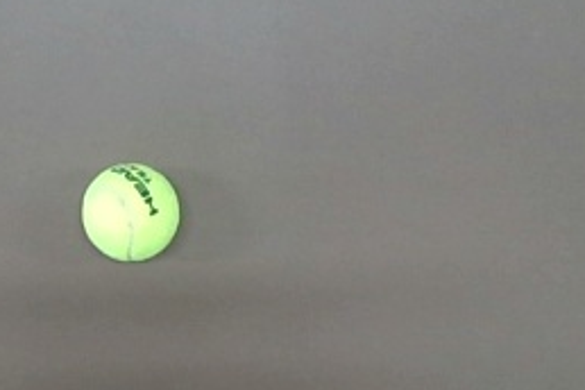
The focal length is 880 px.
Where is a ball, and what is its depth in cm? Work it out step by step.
Pixel: (132, 202)
Edges: (130, 164), (130, 261)
Size in pixels = 261 - 164 = 97 px
Physical size ≈ 6.5 cm
Depth = focal length · physical size / size in pixels = 880 · 6.5 / 97 = 59.0 cm
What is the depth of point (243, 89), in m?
0.62
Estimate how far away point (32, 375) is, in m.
0.65
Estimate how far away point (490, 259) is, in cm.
63.5
